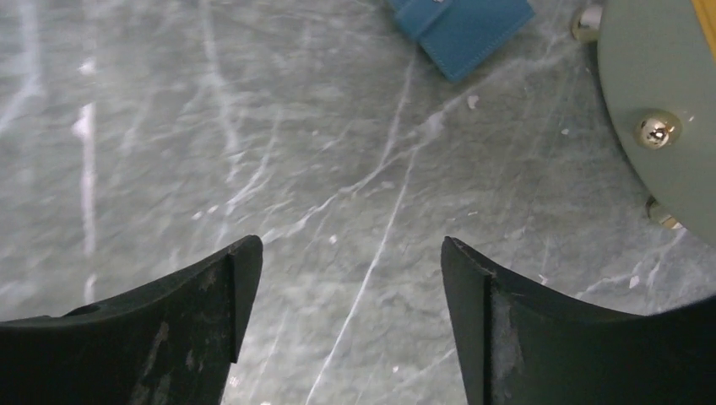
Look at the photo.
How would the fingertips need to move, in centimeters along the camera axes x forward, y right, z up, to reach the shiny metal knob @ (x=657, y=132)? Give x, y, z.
(6.9, 18.2, 5.9)
